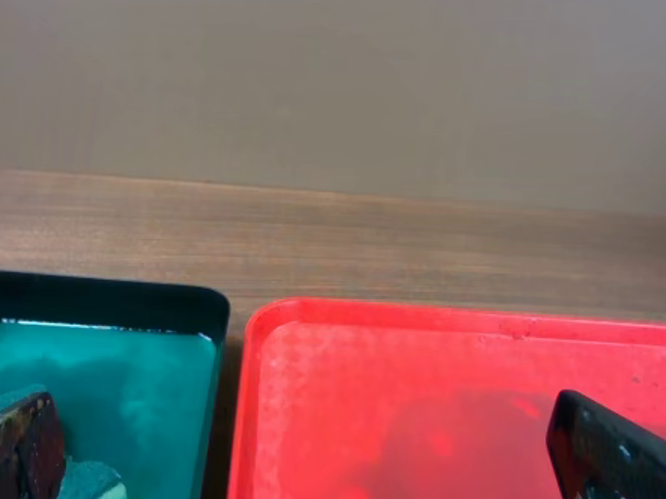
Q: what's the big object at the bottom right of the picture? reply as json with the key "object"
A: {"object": "red tray"}
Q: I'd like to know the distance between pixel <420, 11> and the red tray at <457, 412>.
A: Roughly 0.425m.
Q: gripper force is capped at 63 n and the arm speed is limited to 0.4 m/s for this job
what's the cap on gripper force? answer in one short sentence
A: the gripper force is capped at 63 n.
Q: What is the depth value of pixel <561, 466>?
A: Roughly 0.093m.
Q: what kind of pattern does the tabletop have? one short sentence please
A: it has a brown wood grain pattern.
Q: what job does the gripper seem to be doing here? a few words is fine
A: moving items between trays
